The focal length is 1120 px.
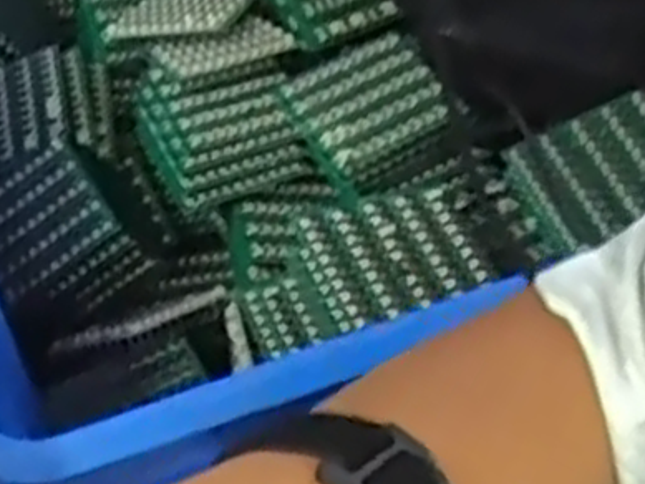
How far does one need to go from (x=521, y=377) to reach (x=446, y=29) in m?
0.286

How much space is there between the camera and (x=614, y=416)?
34.3 centimetres

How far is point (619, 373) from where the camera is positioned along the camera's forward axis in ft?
1.121

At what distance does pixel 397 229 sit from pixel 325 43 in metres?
0.206

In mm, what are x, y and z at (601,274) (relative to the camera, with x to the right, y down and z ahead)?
(91, 11, 363)

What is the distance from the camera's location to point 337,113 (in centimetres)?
61.8

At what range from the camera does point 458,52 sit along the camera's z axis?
605 millimetres

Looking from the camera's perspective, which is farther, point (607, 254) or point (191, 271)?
point (191, 271)

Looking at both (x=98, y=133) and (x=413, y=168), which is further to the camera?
(x=98, y=133)

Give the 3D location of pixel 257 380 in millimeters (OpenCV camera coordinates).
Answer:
(-25, 54, 448)

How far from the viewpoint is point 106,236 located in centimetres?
65.2

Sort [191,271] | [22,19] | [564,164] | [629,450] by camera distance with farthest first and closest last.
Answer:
[22,19]
[191,271]
[564,164]
[629,450]

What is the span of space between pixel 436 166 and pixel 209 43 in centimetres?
17.2

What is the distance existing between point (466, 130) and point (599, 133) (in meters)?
0.082

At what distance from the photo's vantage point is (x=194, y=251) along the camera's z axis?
2.427ft

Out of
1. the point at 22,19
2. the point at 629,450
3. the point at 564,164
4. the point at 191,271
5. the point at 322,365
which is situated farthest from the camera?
the point at 22,19

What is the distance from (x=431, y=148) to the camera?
23.94 inches

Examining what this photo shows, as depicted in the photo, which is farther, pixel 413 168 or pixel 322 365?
pixel 413 168

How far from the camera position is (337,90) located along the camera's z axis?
0.629m

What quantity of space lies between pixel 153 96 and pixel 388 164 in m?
0.172

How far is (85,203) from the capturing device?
66.2 centimetres

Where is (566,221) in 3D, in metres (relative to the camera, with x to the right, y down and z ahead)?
(0.125, -0.011, 0.569)

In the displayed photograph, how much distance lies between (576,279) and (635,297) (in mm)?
28
